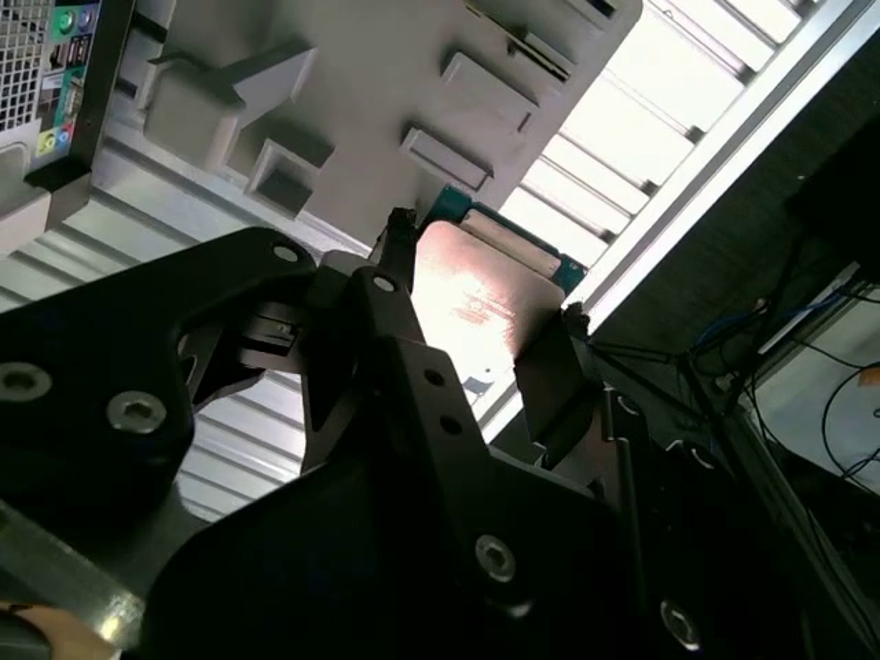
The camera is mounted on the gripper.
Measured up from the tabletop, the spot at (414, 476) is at 29 centimetres.
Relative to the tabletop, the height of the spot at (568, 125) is 0 centimetres.
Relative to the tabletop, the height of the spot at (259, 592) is 31 centimetres.
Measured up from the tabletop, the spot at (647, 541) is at 29 centimetres.
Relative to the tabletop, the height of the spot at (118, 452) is 30 centimetres.
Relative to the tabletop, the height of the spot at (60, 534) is 31 centimetres.
